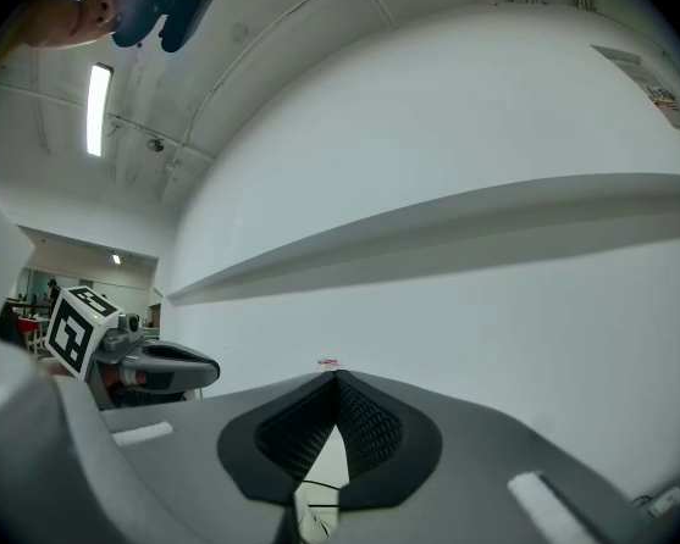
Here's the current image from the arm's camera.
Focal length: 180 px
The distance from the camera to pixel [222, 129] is 1527 mm.
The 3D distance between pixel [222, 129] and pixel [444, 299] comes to 2483 mm.
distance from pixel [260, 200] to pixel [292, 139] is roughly 359 mm
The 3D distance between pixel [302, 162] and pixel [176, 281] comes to 2182 mm.
